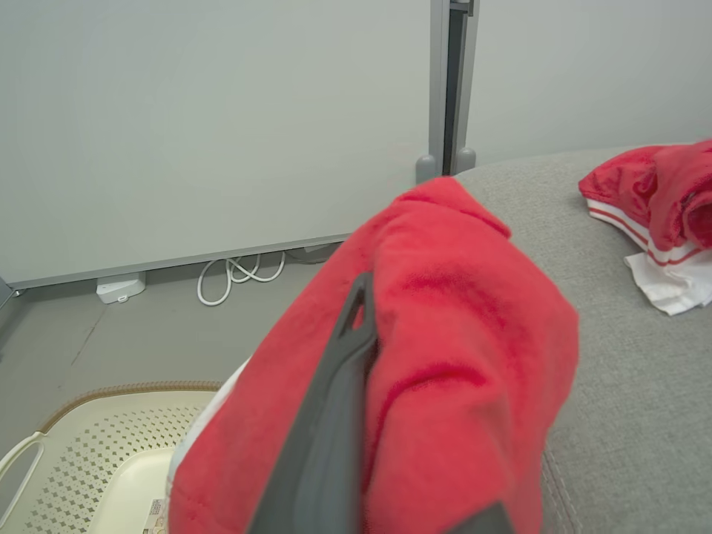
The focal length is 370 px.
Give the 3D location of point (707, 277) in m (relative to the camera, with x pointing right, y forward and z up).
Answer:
(0.233, 0.216, -0.007)

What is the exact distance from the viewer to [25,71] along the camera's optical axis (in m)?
0.55

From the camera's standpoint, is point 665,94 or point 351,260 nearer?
point 351,260

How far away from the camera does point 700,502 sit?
0.15 meters

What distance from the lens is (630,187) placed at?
266 millimetres

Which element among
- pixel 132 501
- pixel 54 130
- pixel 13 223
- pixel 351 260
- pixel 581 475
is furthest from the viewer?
pixel 13 223

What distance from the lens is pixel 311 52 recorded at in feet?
1.85

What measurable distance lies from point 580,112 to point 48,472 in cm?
100.4

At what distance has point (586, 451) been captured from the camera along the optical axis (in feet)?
0.62

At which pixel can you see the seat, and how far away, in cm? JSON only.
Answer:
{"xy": [704, 406], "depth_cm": 18.2}

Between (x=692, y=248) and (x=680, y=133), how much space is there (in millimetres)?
719

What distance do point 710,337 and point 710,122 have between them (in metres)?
0.79

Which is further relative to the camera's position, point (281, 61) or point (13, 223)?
point (13, 223)

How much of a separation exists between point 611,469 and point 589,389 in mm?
45

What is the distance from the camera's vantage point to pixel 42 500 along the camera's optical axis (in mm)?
442

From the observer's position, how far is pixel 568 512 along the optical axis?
0.18 meters

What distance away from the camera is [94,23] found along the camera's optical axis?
0.52 metres

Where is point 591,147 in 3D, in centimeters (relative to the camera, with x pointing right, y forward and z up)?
(48.9, 70.8, 24.9)
